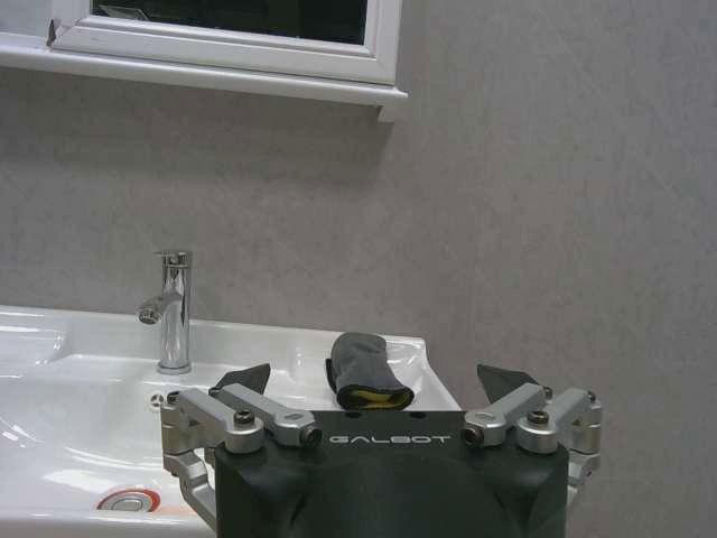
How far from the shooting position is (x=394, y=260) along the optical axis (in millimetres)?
742

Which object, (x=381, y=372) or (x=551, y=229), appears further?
(x=551, y=229)

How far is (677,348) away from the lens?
2.539ft

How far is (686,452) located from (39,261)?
3.886ft

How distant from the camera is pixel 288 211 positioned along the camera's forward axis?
0.722 meters

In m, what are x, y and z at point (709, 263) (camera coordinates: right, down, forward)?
(0.634, -0.014, 0.761)

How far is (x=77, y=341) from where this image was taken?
2.268ft

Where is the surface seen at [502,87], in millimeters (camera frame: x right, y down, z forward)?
(251, -307, 722)

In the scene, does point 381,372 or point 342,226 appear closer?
point 381,372

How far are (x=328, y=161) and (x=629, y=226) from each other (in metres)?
0.532

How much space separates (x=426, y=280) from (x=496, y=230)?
149mm

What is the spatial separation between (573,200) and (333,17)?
0.490m

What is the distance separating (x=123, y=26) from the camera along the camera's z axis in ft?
1.906

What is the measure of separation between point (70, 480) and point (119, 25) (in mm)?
598

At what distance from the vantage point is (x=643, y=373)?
777mm

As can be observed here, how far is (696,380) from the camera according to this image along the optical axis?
78.0cm

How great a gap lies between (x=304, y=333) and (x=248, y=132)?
13.45 inches

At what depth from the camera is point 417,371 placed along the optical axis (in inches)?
26.75

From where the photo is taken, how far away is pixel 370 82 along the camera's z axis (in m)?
0.615

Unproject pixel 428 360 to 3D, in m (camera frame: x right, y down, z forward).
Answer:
(0.134, 0.155, 0.764)

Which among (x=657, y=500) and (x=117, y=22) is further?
(x=657, y=500)
